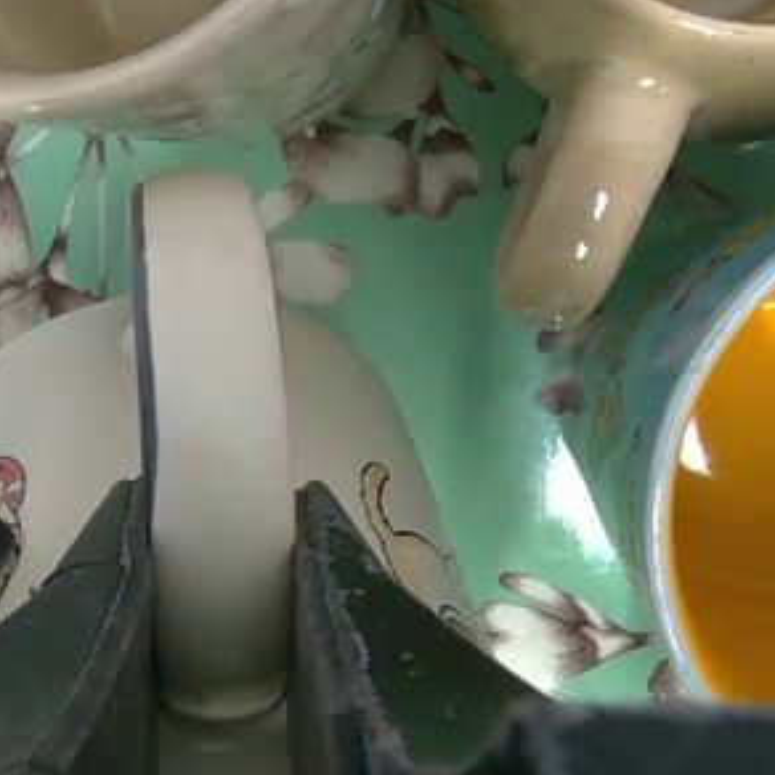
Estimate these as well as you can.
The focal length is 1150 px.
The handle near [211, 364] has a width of 1.5 centimeters.
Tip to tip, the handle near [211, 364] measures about 6.4 centimeters.
